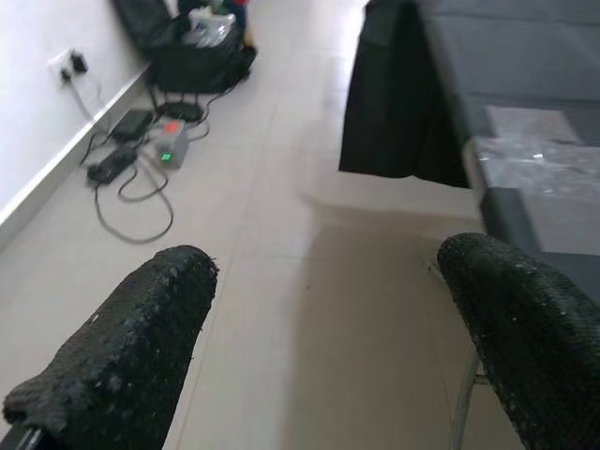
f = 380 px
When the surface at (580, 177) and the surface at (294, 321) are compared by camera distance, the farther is the surface at (294, 321).
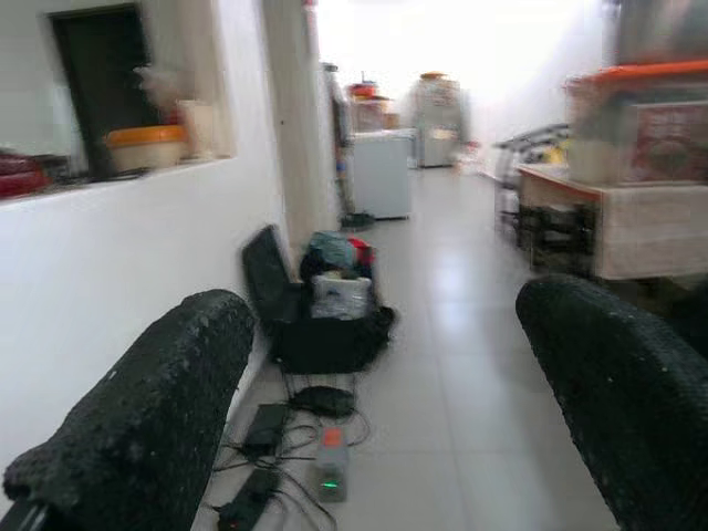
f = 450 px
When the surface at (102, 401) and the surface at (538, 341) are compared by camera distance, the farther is the surface at (538, 341).
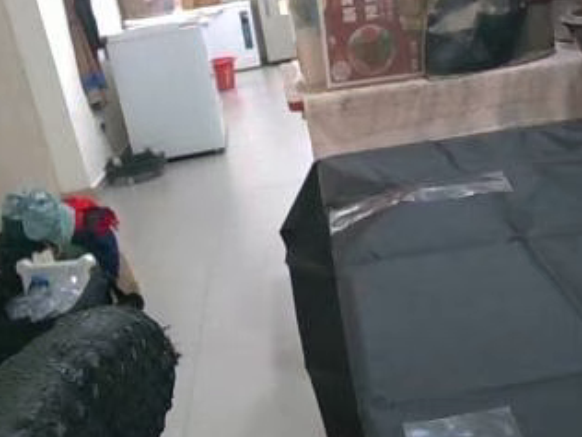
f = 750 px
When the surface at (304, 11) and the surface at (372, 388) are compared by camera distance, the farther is the surface at (304, 11).
